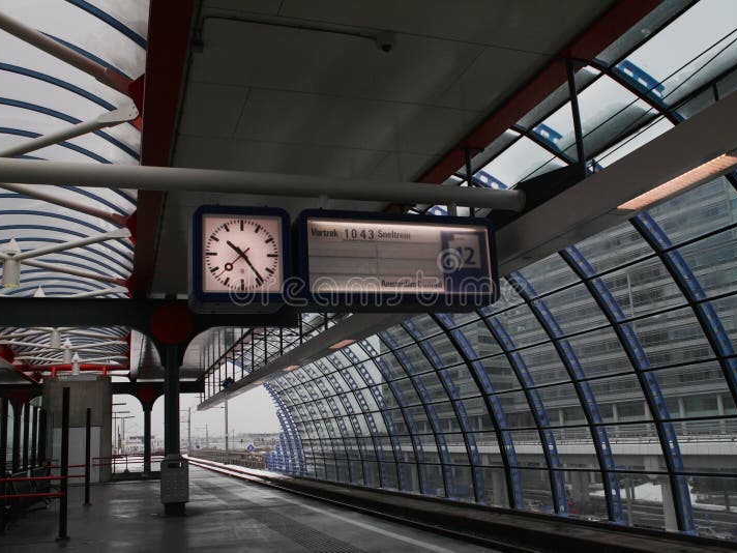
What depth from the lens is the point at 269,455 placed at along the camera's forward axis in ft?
179

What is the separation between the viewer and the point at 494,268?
814 cm

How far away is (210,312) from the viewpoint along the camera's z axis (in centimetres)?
752

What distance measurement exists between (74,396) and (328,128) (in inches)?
1166

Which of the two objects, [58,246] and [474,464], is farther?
[474,464]

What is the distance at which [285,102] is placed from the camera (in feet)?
30.0

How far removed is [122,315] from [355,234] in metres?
14.6

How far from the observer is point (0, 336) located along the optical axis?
32.3m

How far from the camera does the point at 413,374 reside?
24.7 metres

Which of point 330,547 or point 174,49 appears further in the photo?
point 330,547

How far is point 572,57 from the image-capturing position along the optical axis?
8661mm

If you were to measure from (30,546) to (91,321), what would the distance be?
767cm

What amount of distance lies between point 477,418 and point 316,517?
7730 millimetres

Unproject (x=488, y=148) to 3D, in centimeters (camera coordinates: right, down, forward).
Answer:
(198, -212, 1247)

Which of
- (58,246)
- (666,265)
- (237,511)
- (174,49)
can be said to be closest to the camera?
(174,49)

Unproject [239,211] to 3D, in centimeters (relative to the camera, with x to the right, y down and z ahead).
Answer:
(-130, -65, 762)

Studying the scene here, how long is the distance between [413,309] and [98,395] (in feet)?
104

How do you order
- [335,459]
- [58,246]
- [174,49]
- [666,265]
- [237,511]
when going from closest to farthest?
[174,49], [666,265], [58,246], [237,511], [335,459]

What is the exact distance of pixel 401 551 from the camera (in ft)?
38.9

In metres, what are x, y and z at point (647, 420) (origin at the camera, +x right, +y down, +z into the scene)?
(5.39, 2.79, 14.45)

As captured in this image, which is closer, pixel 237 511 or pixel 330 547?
pixel 330 547

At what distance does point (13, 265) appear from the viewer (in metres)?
15.8

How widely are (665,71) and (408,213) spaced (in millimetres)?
4485
